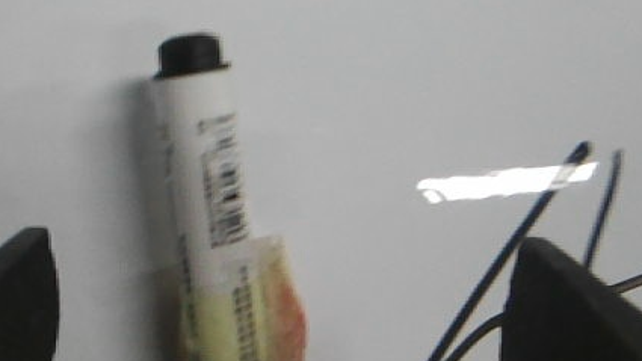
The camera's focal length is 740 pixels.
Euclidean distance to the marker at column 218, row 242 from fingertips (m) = 0.037
